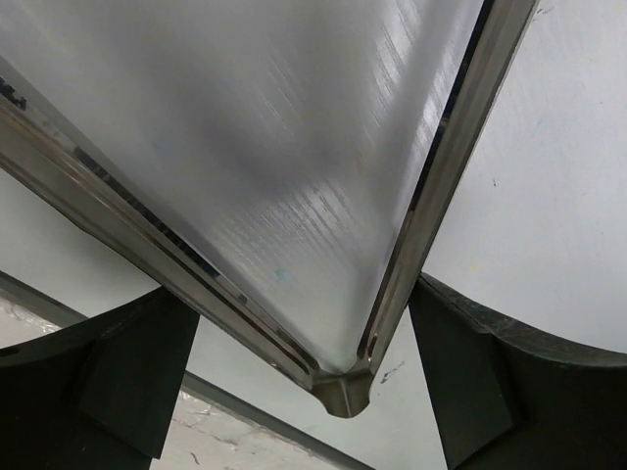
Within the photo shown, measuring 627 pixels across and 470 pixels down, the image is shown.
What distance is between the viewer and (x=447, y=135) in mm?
122

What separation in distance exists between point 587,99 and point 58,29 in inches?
6.03

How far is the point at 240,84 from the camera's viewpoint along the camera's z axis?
4.14 inches

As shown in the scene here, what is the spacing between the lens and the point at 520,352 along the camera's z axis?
0.072 meters

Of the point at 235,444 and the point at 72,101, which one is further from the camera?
the point at 235,444

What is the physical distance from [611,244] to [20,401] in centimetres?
21.4

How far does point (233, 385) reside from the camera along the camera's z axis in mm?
202

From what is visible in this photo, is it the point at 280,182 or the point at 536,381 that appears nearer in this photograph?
the point at 536,381

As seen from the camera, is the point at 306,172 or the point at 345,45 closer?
the point at 345,45

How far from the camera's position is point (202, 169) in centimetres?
12.0

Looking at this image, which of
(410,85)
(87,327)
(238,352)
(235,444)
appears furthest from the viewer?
(235,444)

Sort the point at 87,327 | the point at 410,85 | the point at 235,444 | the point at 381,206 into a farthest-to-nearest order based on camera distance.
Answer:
the point at 235,444, the point at 381,206, the point at 410,85, the point at 87,327

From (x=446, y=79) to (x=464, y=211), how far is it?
0.053 metres

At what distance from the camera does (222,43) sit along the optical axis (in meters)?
0.098

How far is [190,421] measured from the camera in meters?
0.213

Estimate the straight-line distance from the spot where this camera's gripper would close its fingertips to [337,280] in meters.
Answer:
0.019

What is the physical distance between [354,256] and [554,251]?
0.092 metres

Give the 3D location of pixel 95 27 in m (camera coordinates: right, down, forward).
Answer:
(-0.053, -0.051, 0.092)

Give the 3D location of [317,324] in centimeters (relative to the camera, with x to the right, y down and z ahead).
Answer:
(0.1, 3.9, 17.8)

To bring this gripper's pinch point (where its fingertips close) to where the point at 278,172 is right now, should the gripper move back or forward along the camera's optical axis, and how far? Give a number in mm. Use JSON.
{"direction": "back", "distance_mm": 25}

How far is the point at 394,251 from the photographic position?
15.4cm

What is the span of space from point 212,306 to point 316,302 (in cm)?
4.5

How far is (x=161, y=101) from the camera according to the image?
0.105 m

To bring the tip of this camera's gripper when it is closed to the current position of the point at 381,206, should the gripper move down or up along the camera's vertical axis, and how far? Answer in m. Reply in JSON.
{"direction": "up", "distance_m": 0.029}

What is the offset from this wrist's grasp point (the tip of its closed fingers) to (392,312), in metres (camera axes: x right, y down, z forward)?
(0.039, 0.016, 0.019)

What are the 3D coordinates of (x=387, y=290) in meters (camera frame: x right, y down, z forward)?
(0.030, 0.021, 0.163)

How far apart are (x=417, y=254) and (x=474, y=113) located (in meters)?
0.055
